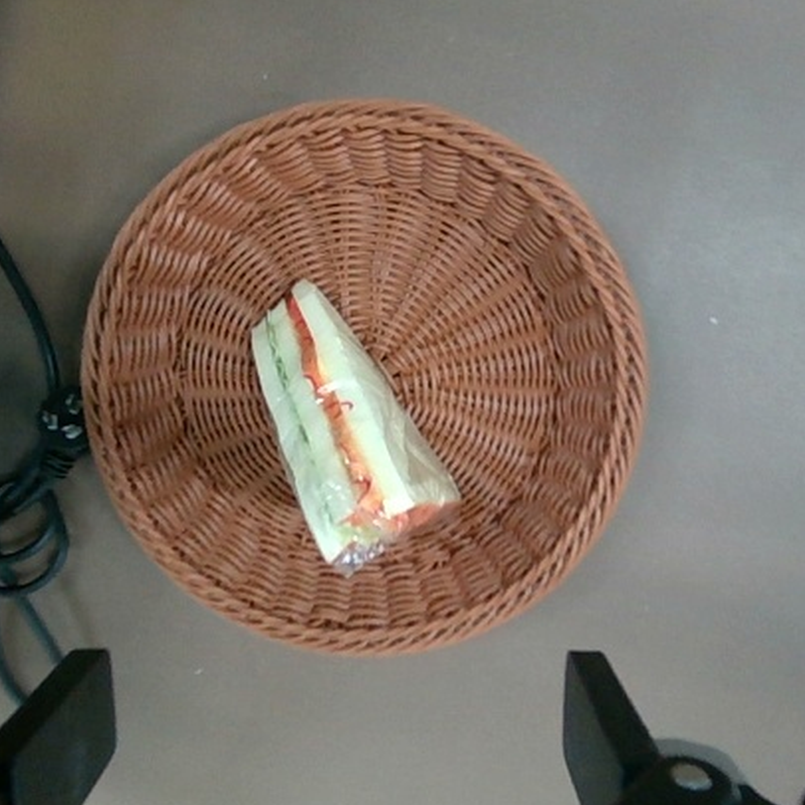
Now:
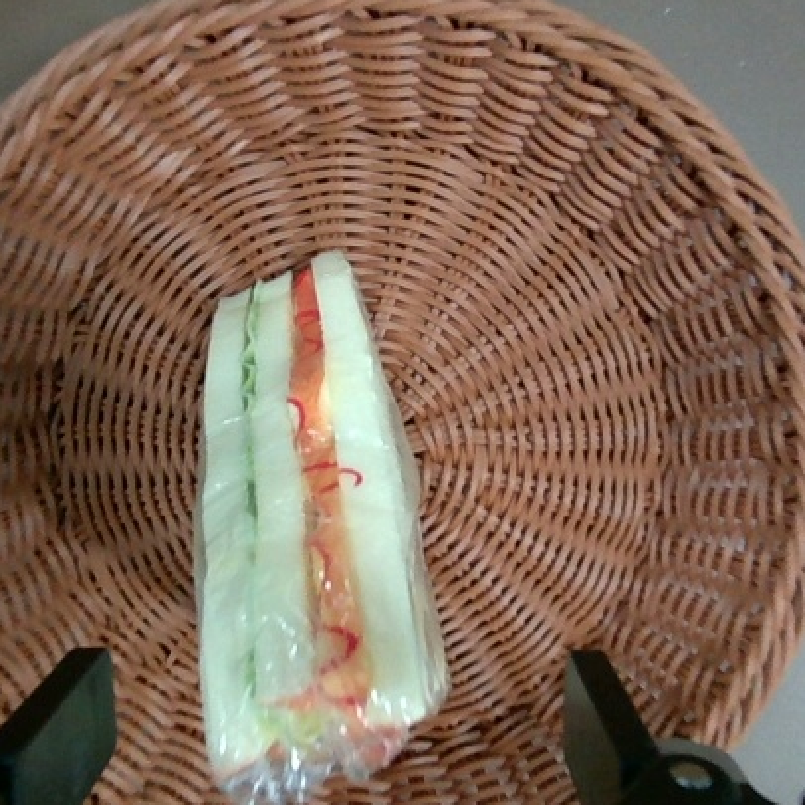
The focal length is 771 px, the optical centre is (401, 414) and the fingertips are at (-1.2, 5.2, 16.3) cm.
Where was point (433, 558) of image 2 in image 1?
[425, 429]
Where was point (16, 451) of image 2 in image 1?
[175, 453]
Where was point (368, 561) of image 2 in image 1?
[365, 444]
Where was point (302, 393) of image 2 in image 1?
[309, 370]
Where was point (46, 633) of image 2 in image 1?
[230, 545]
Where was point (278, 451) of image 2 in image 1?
[308, 405]
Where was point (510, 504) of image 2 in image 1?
[461, 384]
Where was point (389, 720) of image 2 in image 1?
[396, 512]
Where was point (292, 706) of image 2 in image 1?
[350, 520]
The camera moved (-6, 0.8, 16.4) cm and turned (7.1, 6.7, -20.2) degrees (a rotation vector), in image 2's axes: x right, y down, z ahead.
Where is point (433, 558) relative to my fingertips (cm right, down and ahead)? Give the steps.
In image 1: (425, 429)
Lens distortion: small
Corrected for the turn = (425, 429) rotated by (-7.1, -6.7, 20.2) degrees = (313, 515)
Parallax in x = 313 - 433 = -120 px
Pixels from centre = 313 - 401 = -88 px
Depth = (focal length × move right - pixels from centre × move ahead) / parallax = (771 × (-6) - (-88) × 16.4) / (-120) = (-4626 - (-1443.2)) / (-120) = -3182.8 / (-120) = 26.5 cm
Right of the camera = (x - centre x) × depth / focal length = (433 - 401) × 26.5 / 771 = 1.1 cm
Down from the camera = (y - centre y) × depth / focal length = (558 - 414) × 26.5 / 771 = 4.9 cm
Offset = (right, down, depth) - fingertips = (1.1, 4.9, 26.5) - (-1.2, 5.2, 16.3) = (2.3, -0.3, 10.2) cm
Between the fingers? no
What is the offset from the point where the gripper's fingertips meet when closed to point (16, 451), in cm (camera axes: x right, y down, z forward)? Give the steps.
In image 1: (175, 453)
Lens distortion: small
Corrected for the turn = (175, 453) rotated by (-7.1, -6.7, 20.2) degrees = (56, 450)
Parallax in x = 56 - 16 = 40 px
Pixels from centre = 56 - 401 = -345 px
Depth = (focal length × move right - pixels from centre × move ahead) / parallax = (771 × (-6) - (-345) × 16.4) / 40 = (-4626 - (-5658)) / 40 = 1032 / 40 = 25.8 cm
Right of the camera = (x - centre x) × depth / focal length = (16 - 401) × 25.8 / 771 = -12.9 cm
Down from the camera = (y - centre y) × depth / focal length = (451 - 414) × 25.8 / 771 = 1.2 cm
Offset = (right, down, depth) - fingertips = (-12.9, 1.2, 25.8) - (-1.2, 5.2, 16.3) = (-11.7, -4.0, 9.5) cm
Between the fingers? no
